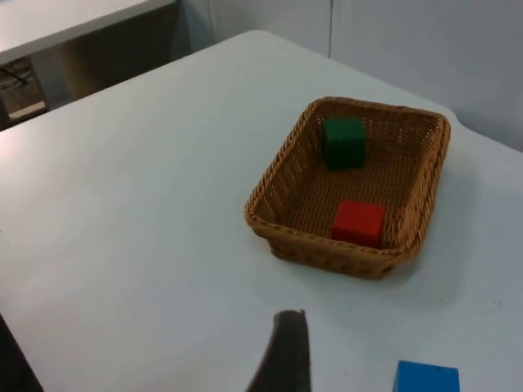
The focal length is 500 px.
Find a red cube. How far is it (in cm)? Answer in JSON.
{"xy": [358, 220], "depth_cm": 53.2}
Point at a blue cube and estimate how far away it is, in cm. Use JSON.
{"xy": [414, 377], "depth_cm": 41.5}
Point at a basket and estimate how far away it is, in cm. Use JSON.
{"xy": [291, 207], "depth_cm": 63.1}
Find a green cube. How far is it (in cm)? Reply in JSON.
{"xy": [344, 134], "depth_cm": 65.4}
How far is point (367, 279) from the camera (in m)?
0.554
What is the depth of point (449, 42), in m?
0.740
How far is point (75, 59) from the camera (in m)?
1.170
